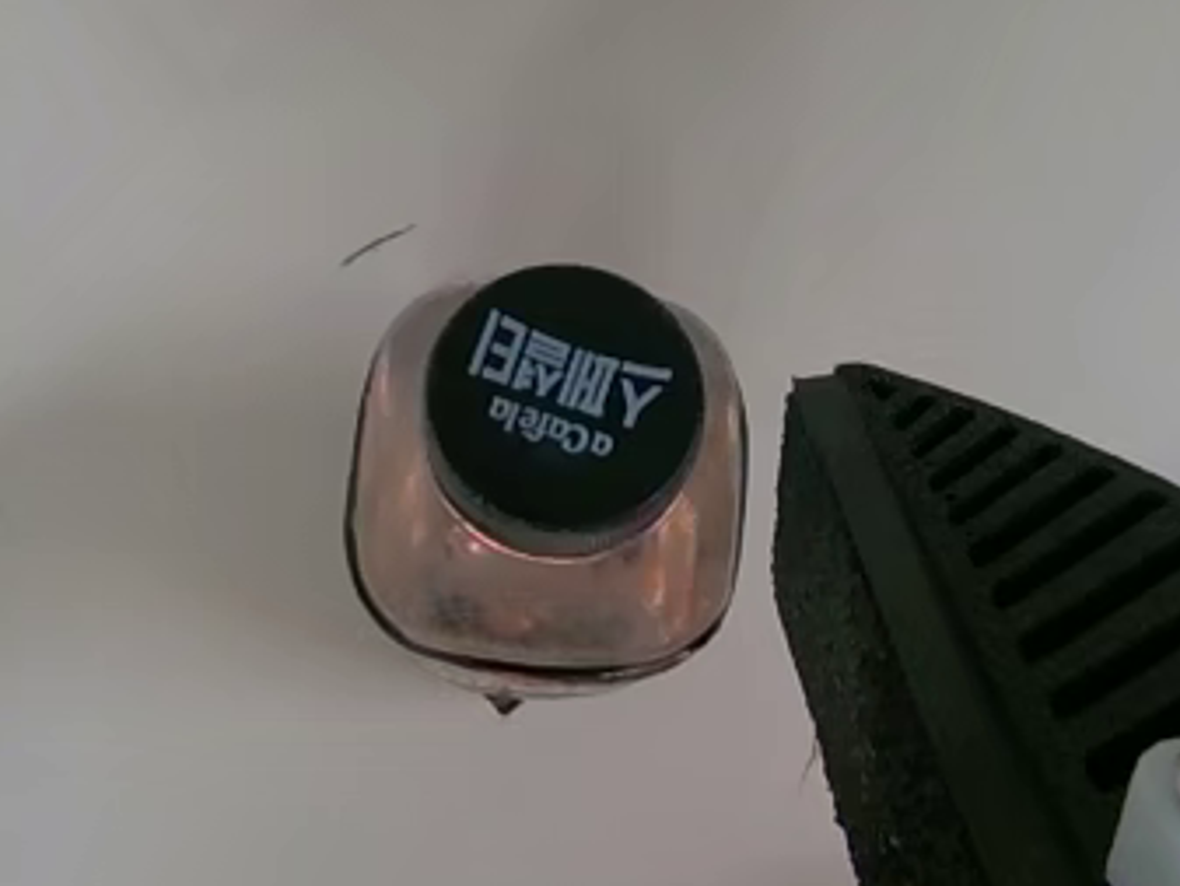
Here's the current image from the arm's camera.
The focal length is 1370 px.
the round black cap at (565, 376) measured width ... 3.7 cm.
camera range to the round black cap at (565, 376) ... 18.6 cm.
